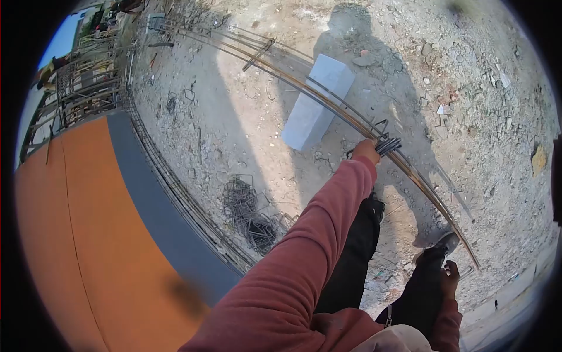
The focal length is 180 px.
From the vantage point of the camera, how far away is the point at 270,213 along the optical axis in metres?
1.119

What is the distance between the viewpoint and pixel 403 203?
72.1cm

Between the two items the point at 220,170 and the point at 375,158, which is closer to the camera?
the point at 375,158

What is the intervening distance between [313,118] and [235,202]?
85.0 centimetres

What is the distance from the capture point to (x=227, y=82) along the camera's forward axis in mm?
927

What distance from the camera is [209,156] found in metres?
1.234

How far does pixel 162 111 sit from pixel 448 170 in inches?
92.44

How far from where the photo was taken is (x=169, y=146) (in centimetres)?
151.9

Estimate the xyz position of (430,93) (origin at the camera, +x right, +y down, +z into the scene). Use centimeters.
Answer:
(56.4, -34.9, 49.5)

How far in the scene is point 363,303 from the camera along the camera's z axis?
1.051 m

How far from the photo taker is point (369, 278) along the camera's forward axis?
3.098 ft

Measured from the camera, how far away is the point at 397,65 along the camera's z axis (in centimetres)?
52.0

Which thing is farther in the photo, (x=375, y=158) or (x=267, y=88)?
(x=267, y=88)

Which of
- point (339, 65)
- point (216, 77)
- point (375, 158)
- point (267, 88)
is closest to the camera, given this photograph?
point (375, 158)

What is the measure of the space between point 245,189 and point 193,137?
661 mm

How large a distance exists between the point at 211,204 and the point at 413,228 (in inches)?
56.11

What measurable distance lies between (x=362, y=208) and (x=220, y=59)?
1162 millimetres

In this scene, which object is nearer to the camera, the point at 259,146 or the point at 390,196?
the point at 390,196

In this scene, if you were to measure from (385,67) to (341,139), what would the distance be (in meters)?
0.382

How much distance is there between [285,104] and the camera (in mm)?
826

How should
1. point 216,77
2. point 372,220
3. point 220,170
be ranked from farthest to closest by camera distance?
point 220,170 > point 216,77 > point 372,220

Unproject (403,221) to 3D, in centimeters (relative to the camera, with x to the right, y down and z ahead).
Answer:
(55.5, 20.2, 74.2)

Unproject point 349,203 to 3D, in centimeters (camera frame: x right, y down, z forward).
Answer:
(10.3, 4.0, 29.7)
